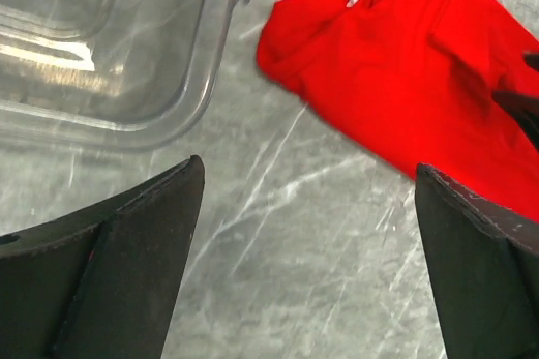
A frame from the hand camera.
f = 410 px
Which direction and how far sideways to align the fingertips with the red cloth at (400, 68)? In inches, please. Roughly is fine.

right 3

